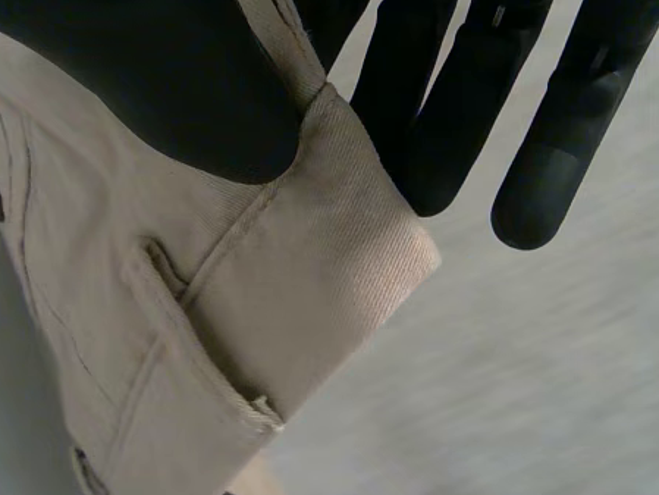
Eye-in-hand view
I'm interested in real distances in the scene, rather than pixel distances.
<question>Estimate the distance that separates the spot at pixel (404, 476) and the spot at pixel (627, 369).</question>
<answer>Around 21.4 centimeters.</answer>
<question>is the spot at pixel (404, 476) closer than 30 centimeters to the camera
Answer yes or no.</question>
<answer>no</answer>
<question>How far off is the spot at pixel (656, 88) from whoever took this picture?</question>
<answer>About 51.1 centimeters from the camera.</answer>
